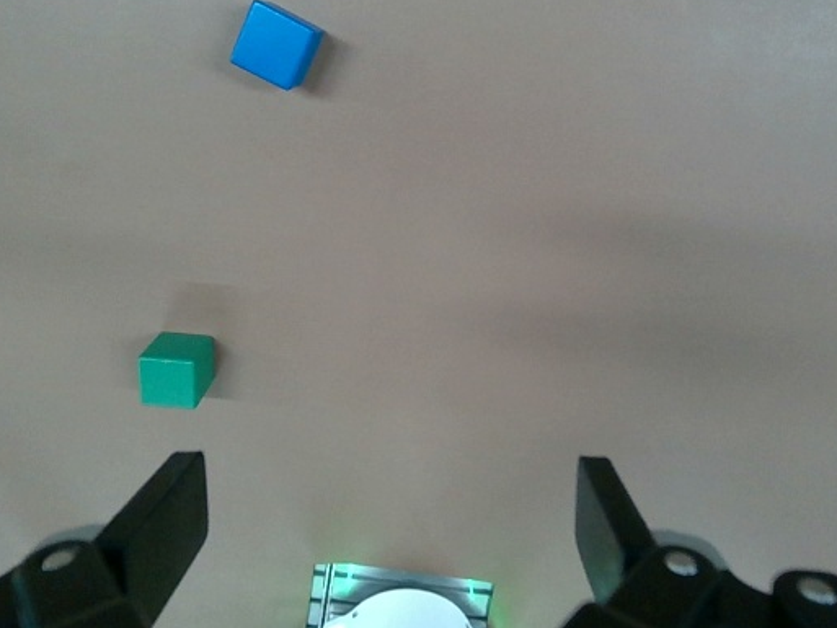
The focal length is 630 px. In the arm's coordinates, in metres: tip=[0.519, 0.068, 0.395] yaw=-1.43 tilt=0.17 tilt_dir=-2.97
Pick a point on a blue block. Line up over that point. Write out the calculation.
Blue block: pixel (278, 44)
Going straight down, the gripper lands at: (419, 181)
Gap right in the picture ≈ -0.101 m
Gap up in the picture ≈ 0.114 m
Picture right, in the arm's axes = (cos(yaw), sin(yaw)) = (cos(-1.43), sin(-1.43)) = (0.140, -0.990)
Picture up, in the arm's axes = (-sin(yaw), cos(yaw)) = (0.990, 0.140)
Move = gap right * picture right + gap up * picture up = -0.101 * (0.140, -0.990) + 0.114 * (0.990, 0.140) = (0.099, 0.116) m
New position = tip + move = (0.519, 0.068) + (0.099, 0.116) = (0.618, 0.184) m
Length of the move = sqrt(0.099^2 + 0.116^2) = 0.153 m
Lined up before moving (within 0.02 m)? 0.153 >= 0.02, so no
